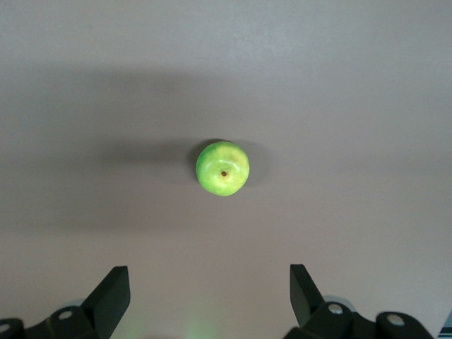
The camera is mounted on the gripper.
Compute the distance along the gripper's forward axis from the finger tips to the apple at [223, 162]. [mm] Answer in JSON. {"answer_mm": 240}
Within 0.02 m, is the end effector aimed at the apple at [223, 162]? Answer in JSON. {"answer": false}
